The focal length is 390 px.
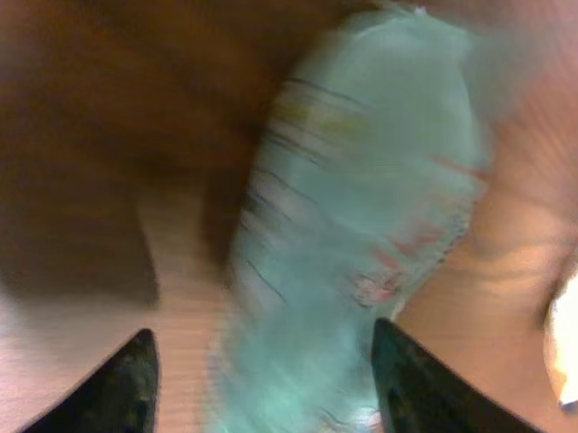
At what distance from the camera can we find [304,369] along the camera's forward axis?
10.8cm

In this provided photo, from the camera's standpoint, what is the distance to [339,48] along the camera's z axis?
0.103 m

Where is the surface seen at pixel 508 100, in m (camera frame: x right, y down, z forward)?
(0.095, -0.050, 0.177)

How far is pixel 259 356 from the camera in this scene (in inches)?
4.49

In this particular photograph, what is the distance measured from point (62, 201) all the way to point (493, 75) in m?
0.161

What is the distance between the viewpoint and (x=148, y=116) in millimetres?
85

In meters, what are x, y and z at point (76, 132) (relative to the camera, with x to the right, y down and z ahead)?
(-0.043, -0.017, 0.077)

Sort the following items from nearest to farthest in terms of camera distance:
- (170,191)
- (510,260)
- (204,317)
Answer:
1. (170,191)
2. (204,317)
3. (510,260)

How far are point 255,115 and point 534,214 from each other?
218 millimetres

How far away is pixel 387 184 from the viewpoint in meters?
0.120

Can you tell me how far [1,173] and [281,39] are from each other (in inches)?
2.75

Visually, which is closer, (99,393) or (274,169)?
(99,393)

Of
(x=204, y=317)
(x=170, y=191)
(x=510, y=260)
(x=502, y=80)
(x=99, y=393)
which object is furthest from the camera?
(x=510, y=260)

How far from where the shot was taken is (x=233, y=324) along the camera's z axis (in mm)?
122

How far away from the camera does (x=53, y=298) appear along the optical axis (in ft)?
0.284

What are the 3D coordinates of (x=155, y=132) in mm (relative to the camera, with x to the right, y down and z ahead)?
(-30, -19, 87)

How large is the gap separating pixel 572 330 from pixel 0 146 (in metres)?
0.385

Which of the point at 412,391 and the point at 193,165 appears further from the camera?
the point at 193,165

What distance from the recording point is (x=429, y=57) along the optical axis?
0.387ft

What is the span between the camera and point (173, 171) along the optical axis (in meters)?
0.094

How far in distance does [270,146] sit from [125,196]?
0.039 metres

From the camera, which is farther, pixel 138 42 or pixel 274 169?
pixel 274 169

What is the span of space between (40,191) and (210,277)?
5.2cm
